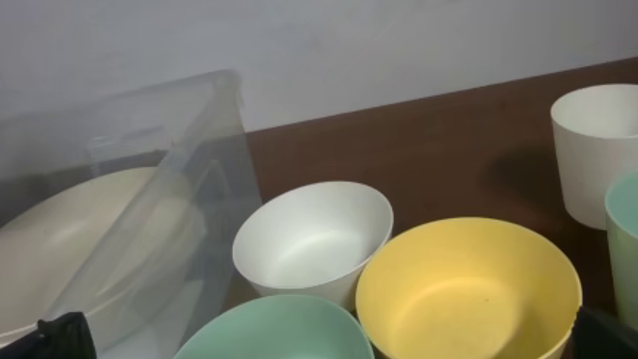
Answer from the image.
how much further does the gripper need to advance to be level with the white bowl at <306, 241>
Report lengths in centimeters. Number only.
26.6
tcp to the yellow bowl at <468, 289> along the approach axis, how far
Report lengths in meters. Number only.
0.182
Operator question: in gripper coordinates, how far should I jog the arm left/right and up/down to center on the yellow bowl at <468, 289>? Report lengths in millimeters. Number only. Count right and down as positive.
[+98, +136]
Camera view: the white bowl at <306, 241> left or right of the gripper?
left
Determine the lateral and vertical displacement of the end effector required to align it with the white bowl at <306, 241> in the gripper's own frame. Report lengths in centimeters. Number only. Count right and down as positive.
[-1.4, +15.5]
